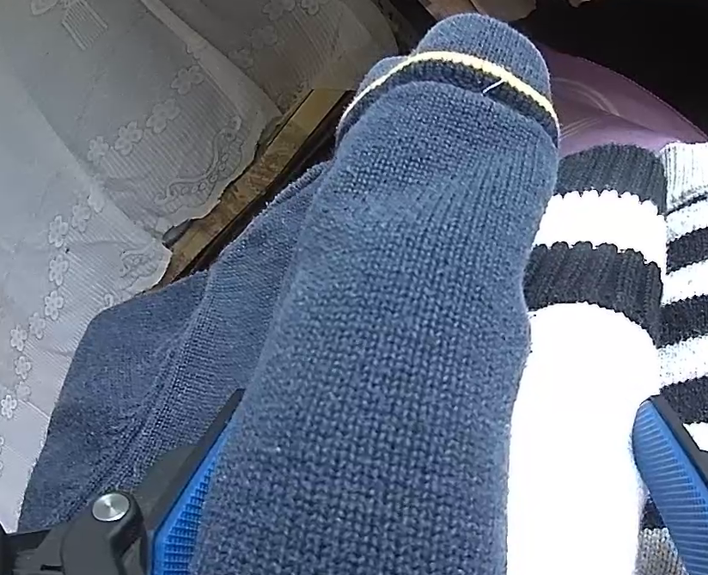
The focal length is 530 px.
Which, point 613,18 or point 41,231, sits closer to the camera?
point 613,18

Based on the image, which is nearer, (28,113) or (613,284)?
(613,284)

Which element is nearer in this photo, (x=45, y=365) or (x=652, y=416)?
(x=652, y=416)

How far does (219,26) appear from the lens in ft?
2.166

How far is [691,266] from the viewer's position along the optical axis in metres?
0.132

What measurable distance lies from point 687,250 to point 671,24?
0.298 metres

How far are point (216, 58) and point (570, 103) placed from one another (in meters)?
0.523

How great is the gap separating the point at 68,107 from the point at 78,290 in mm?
268

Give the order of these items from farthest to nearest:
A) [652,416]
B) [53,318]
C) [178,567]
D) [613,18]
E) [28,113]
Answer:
[53,318] > [28,113] > [613,18] > [652,416] > [178,567]

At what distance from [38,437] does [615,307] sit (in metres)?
1.046

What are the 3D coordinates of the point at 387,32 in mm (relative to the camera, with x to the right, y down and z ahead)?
(35, -341, 653)

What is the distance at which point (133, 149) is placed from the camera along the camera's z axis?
2.206 ft

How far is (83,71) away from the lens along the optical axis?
63.7 cm

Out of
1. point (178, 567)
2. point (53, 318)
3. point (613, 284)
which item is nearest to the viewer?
point (178, 567)

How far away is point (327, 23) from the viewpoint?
2.167 feet

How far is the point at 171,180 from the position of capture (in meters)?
0.689

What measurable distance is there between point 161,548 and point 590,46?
1.327 feet

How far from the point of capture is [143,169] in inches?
26.83

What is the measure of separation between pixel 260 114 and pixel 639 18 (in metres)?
0.509

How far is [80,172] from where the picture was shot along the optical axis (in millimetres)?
668

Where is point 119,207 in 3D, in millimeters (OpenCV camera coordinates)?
(-333, -106, 688)

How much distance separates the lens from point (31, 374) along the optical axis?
0.809 metres

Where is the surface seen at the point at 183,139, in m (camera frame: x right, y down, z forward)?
(-0.238, -0.195, 0.677)
